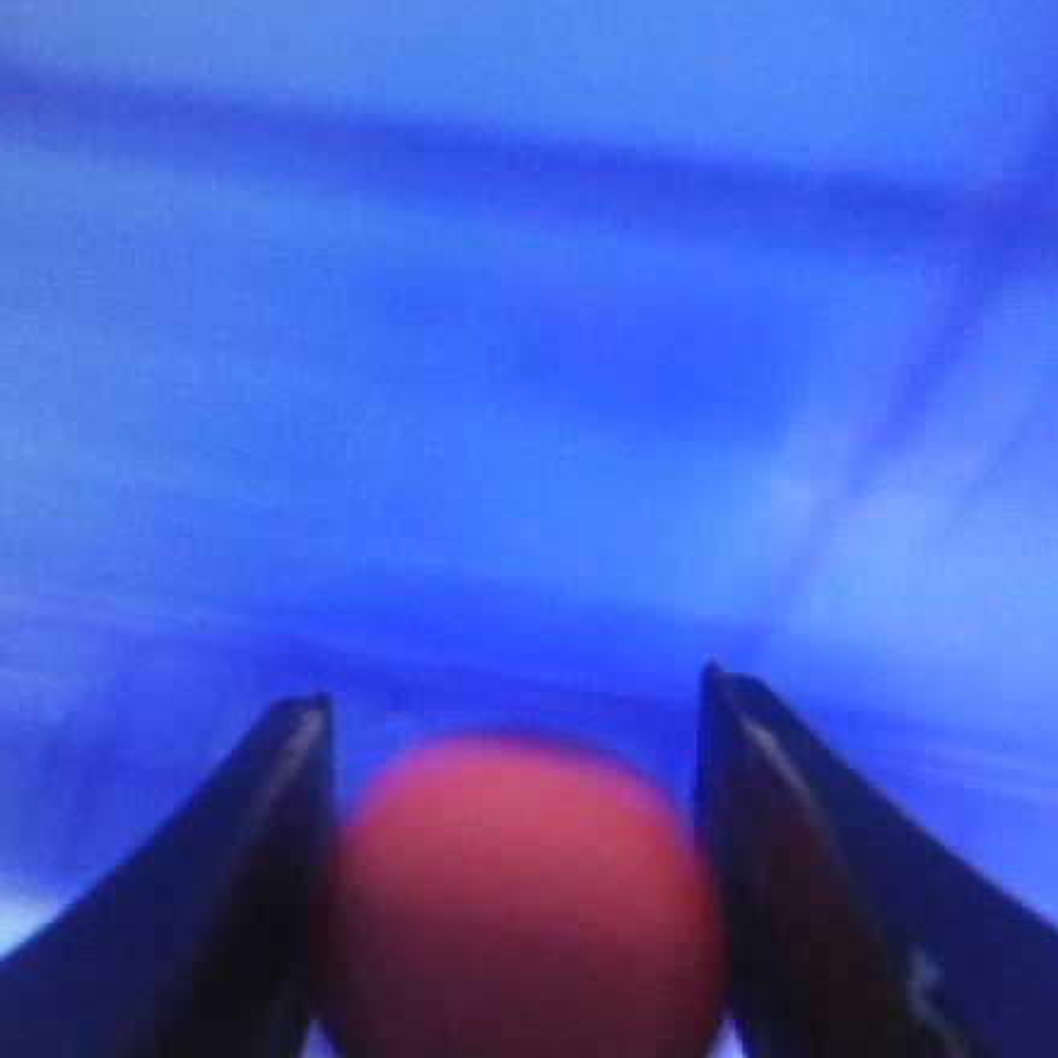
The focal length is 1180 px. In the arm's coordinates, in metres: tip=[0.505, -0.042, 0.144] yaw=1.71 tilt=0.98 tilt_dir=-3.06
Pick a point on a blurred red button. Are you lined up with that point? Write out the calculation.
Blurred red button: at (521, 902)
Where the gripper would land if lowered straight down: (524, 778)
Error right in the picture: about -0.001 m
Error up in the picture: about -0.015 m
Picture right, in the arm's axes = (cos(yaw), sin(yaw)) = (cos(1.71), sin(1.71)) = (-0.139, 0.990)
Picture up, in the arm's axes = (-sin(yaw), cos(yaw)) = (-0.990, -0.139)
Move = error right * picture right + error up * picture up = -0.001 * (-0.139, 0.990) + (-0.015) * (-0.990, -0.139) = (0.015, 0.001) m
Goal = tip + move = (0.505, -0.042) + (0.015, 0.001) = (0.520, -0.041) m
Distance to move = sqrt(0.015^2 + 0.001^2) = 0.015 m
Lined up (within 0.02 m)? 0.015 < 0.02, so yes
